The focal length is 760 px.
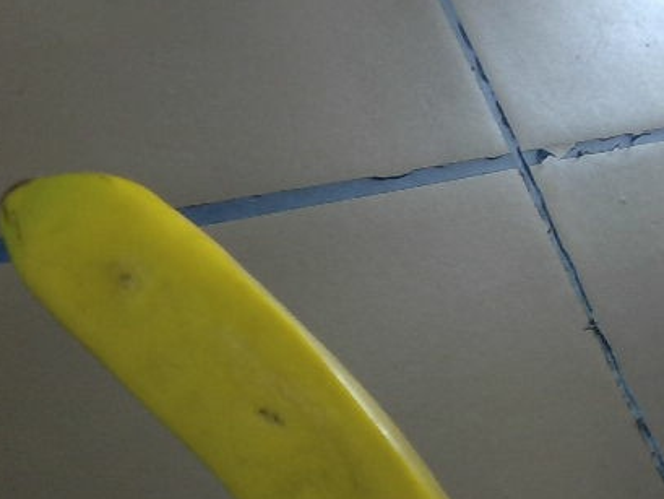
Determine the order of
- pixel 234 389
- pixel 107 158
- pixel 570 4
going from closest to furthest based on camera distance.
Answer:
pixel 234 389
pixel 107 158
pixel 570 4

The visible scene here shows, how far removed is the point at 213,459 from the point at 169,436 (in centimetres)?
17.0

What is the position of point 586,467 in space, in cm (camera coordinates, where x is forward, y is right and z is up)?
(38.4, 13.5, -11.5)

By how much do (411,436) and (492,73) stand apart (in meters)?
0.245

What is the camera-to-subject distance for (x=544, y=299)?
418 mm

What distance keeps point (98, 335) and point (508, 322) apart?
0.959 ft

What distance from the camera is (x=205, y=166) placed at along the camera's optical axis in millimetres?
350

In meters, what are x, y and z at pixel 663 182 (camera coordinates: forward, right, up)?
(0.519, 0.234, 0.048)

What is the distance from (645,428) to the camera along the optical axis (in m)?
0.417

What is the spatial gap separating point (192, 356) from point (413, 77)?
332 mm

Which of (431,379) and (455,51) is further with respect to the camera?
(455,51)

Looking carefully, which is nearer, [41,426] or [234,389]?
[234,389]

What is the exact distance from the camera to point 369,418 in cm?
13.2

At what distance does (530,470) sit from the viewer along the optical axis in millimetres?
367

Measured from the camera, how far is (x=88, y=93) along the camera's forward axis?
0.337m

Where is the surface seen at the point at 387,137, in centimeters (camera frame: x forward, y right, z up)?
(41.0, 3.0, 6.0)

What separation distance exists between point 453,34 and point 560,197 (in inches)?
4.73

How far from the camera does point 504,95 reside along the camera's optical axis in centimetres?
47.2

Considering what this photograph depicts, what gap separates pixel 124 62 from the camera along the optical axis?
352 mm

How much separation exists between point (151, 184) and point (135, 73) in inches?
2.15

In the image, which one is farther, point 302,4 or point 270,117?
point 302,4

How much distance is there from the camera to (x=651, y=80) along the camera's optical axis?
56.3 centimetres

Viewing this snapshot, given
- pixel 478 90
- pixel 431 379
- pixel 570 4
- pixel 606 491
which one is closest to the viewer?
pixel 431 379
